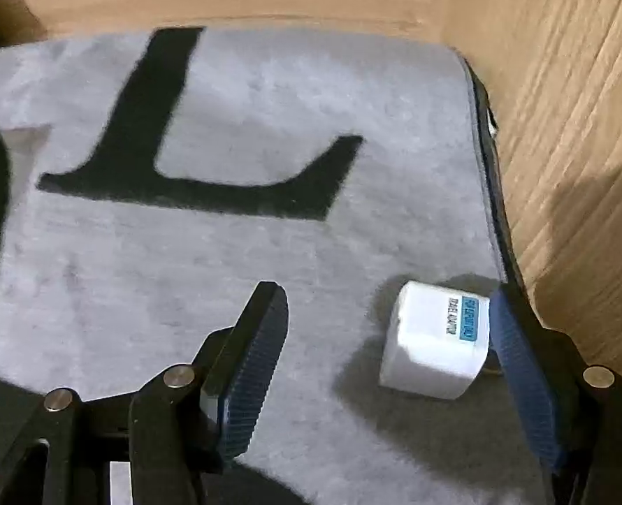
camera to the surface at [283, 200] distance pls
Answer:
Around 0.202 meters
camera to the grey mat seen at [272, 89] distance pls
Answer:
Around 0.233 meters
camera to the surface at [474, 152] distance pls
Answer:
Around 0.192 meters
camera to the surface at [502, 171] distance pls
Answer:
Around 0.188 meters
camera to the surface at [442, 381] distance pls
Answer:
Around 0.133 meters
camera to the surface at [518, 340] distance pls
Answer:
Around 0.087 meters
